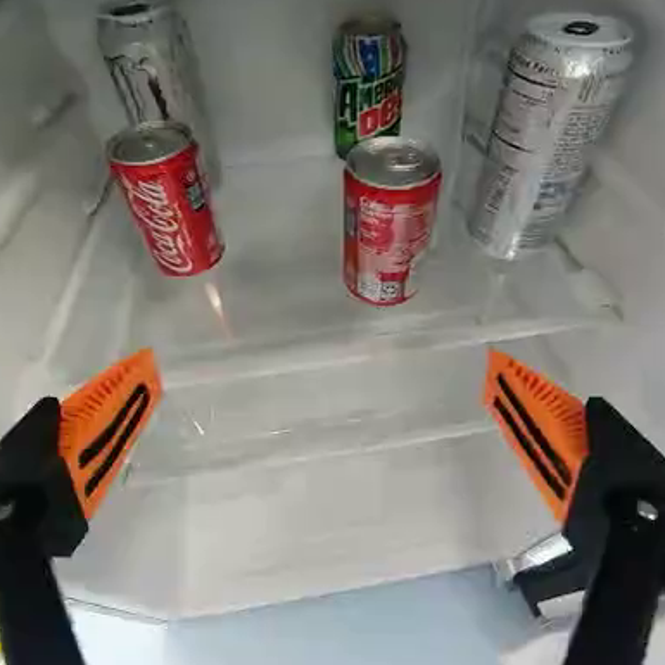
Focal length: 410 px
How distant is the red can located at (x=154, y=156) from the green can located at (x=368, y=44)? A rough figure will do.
20 cm
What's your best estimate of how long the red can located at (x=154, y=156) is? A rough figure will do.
11 cm
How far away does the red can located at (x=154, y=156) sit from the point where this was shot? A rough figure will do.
26 cm
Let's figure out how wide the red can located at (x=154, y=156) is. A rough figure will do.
5 cm
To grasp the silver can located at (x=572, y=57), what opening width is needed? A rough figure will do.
6 cm
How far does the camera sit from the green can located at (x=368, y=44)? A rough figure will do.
34 cm
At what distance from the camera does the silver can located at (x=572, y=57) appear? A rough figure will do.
22 cm
